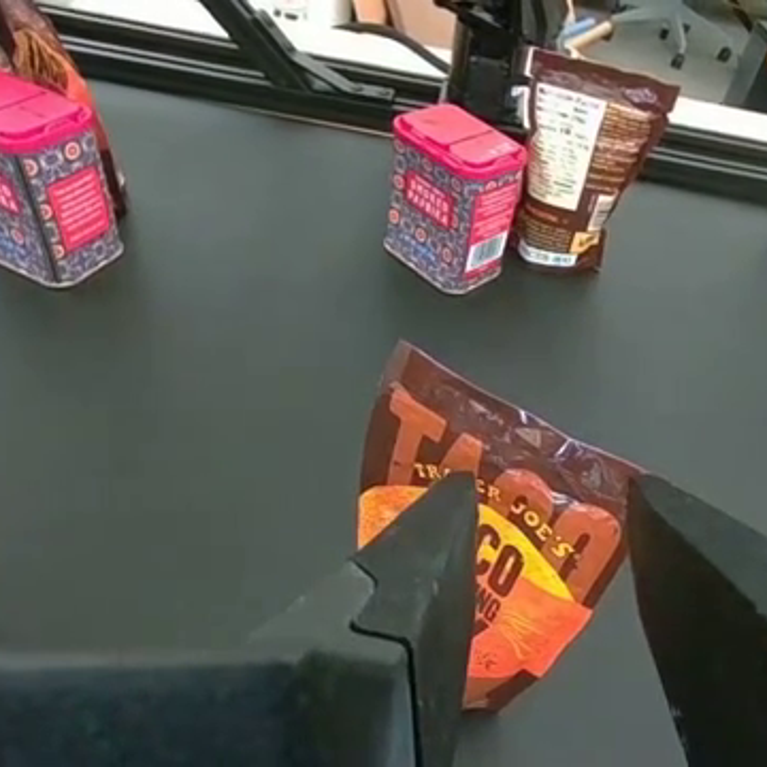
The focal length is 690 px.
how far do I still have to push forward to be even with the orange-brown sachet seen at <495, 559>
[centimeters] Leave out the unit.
6.7
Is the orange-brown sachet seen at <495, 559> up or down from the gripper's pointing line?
down
